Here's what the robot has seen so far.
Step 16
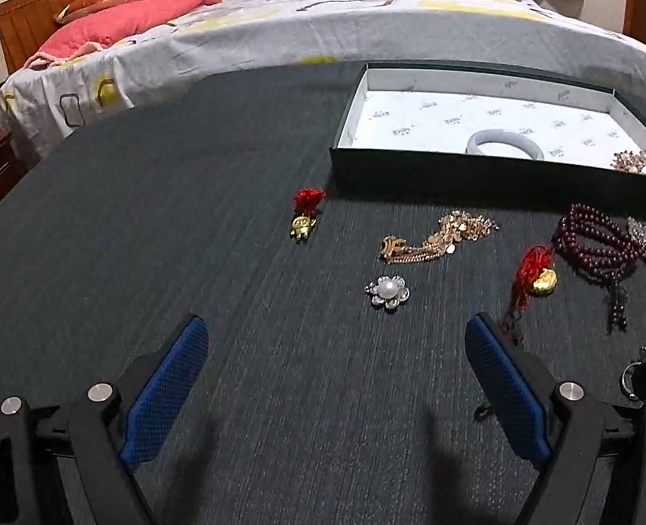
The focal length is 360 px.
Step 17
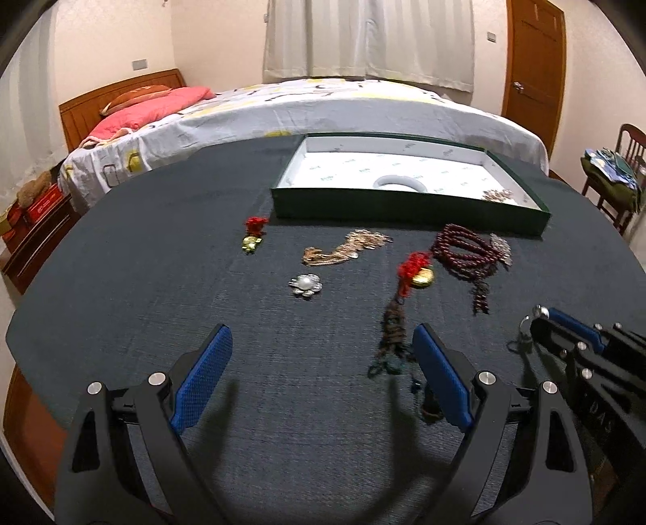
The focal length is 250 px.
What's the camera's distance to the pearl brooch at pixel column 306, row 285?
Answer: The pearl brooch at pixel column 306, row 285 sits about 18.2 cm away.
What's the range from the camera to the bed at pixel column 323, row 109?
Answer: Somewhere near 55.6 cm.
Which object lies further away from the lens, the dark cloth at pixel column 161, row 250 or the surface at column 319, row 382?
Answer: I'd go with the dark cloth at pixel column 161, row 250.
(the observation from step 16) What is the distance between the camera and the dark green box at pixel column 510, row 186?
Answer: 21.7 cm.
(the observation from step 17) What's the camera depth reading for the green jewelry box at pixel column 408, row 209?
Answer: 22.9 cm.
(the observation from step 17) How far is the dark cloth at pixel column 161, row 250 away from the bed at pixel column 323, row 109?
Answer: Around 53.0 cm.
